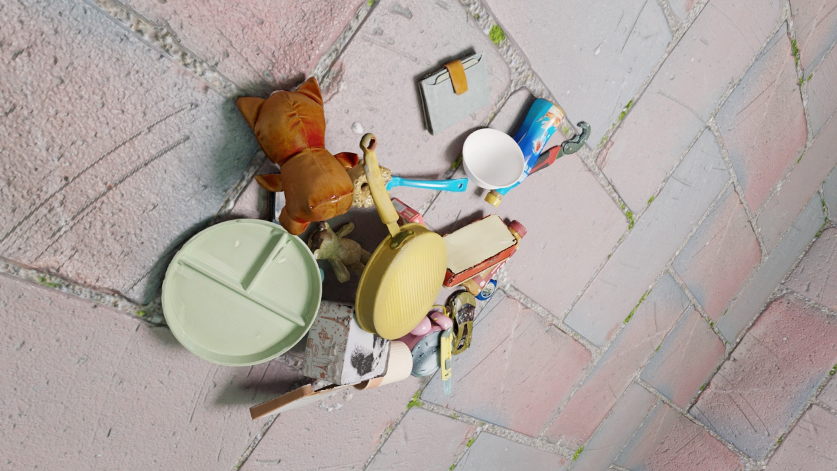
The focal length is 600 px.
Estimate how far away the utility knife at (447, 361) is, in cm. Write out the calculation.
Edge pixels: (446, 329), (446, 395)
Physical size across the line of sight: about 13.8 cm
Size in pixels = 395 - 329 = 66 px
Distance = focal length * physical size / size in pixels = 600 * 13.8 / 66 = 125.5 cm
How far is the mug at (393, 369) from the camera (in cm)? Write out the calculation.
Edge pixels: (402, 341), (360, 390)
Physical size across the line of sight: about 12.4 cm
Size in pixels = sqrt((402 - 360)^2 + (390 - 341)^2) = 65 px
Distance = focal length * physical size / size in pixels = 600 * 12.4 / 65 = 114.5 cm
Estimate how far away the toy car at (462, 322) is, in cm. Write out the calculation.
Edge pixels: (460, 289), (460, 353)
Physical size across the line of sight: about 13.8 cm
Size in pixels = 353 - 289 = 64 px
Distance = focal length * physical size / size in pixels = 600 * 13.8 / 64 = 129.4 cm
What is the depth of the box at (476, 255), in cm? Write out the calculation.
Edge pixels: (445, 274), (519, 238)
Physical size across the line of sight: about 15.7 cm
Size in pixels = sqrt((519 - 445)^2 + (274 - 238)^2) = 82 px
Distance = focal length * physical size / size in pixels = 600 * 15.7 / 82 = 114.9 cm
